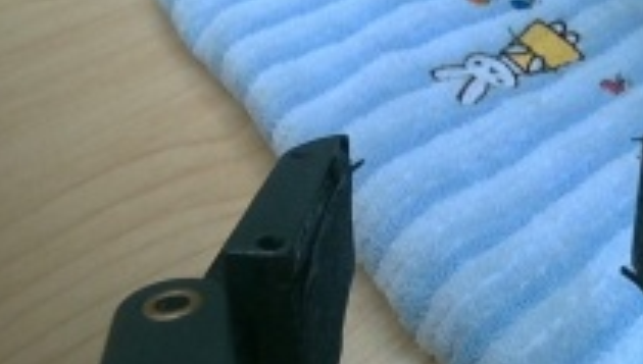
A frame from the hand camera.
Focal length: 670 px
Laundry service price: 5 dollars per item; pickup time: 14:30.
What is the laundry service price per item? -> The laundry service price is 5 dollars per item.
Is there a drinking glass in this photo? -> No, there isn't.
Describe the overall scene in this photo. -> A ribbed, fluffy cloth with a small embroidered cartoon character lies on a pale wood-grain surface. A dark gripper finger reaches up from the bottom, and part of another dark piece shows at the right edge.
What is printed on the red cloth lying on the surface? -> The cloth is blue, not red; it has a white bunny-like character on it.
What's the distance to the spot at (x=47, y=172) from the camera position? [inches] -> 8.8
